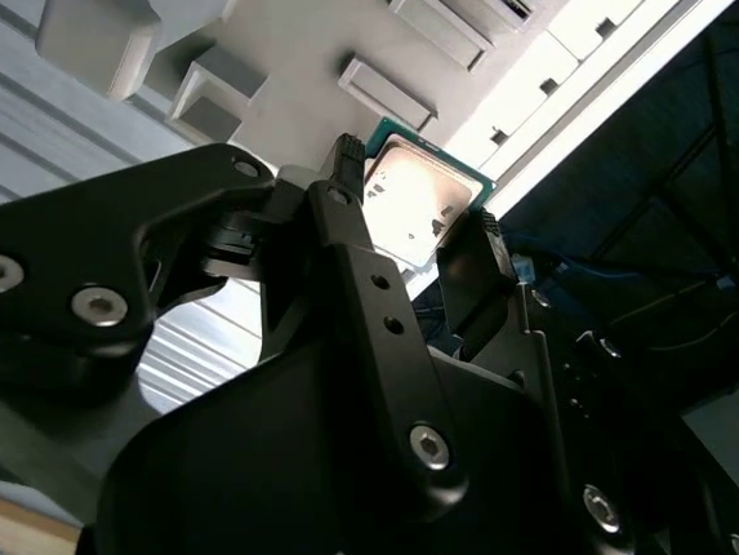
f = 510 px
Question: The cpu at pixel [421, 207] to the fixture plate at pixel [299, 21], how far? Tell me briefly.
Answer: Approximately 17.6 centimeters.

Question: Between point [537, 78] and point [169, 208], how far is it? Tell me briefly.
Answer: Just about 26.1 centimeters.

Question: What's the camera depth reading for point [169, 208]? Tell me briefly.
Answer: It's about 8.6 centimeters away.

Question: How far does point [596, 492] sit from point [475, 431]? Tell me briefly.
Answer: Roughly 1.9 centimeters.

